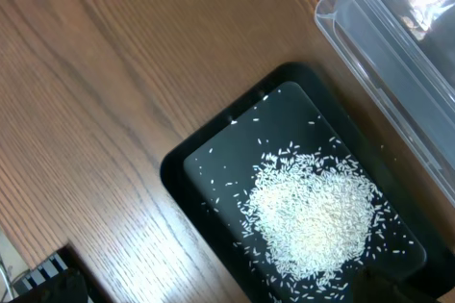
Is the gripper more to the left than the black tray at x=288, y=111 is? Write 1 for yes and 0 for no.
1

Estimate the distance from the camera to the black tray. Measure in inches. Just the number.
13.5

